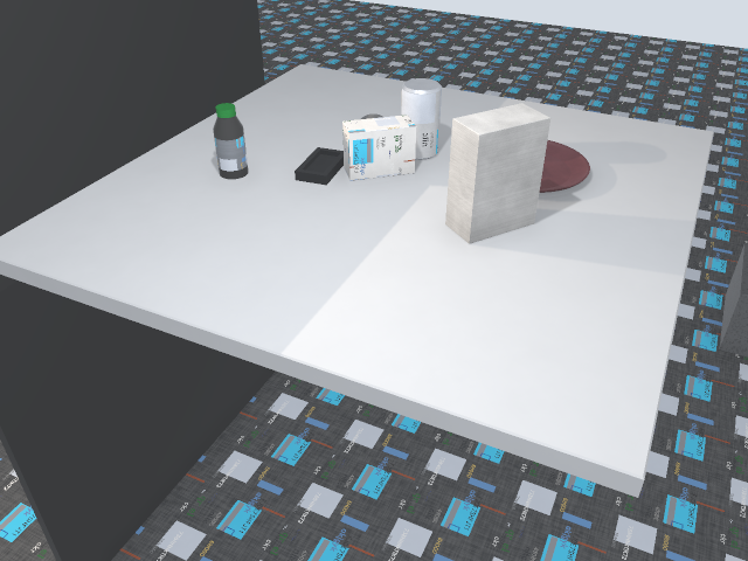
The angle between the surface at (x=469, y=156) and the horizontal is 90°.
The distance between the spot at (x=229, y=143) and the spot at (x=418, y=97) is 31.2 cm.
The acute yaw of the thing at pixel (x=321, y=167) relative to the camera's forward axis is 19°.
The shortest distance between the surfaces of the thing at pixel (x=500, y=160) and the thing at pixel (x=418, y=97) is 19.5 cm.
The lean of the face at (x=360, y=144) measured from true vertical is 0°.
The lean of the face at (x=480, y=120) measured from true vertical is 90°.
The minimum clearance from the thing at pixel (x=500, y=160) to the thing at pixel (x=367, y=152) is 16.3 cm.
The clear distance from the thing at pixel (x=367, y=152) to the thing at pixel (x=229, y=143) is 15.9 cm.
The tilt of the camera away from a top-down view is 55°.
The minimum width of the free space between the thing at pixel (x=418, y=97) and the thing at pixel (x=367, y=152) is 0.8 cm.
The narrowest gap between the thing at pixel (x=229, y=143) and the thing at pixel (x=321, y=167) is 8.4 cm.
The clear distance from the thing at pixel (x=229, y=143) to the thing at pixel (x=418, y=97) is 26.4 cm.
